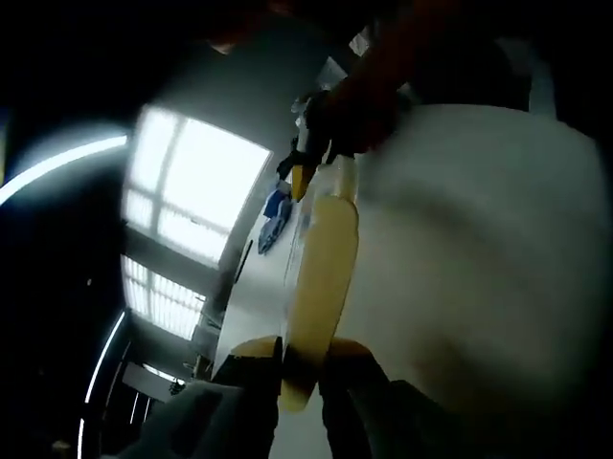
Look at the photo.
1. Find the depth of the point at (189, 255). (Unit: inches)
99.4
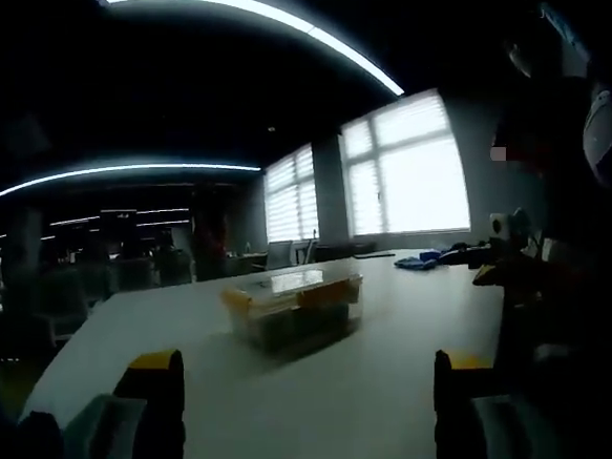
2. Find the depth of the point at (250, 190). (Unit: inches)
225.5
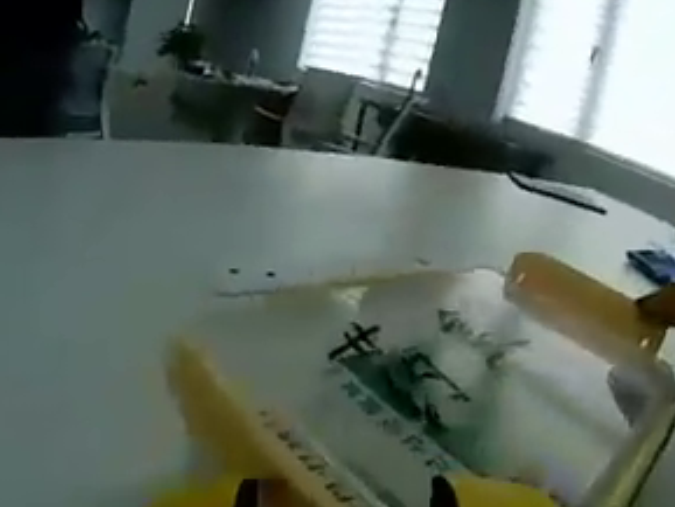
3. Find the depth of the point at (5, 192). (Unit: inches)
19.6
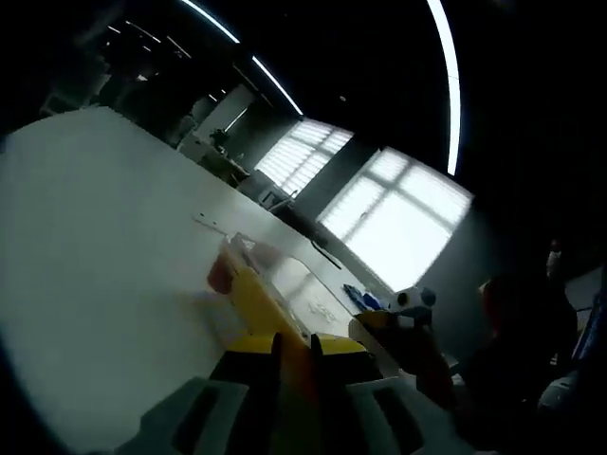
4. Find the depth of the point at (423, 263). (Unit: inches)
82.0
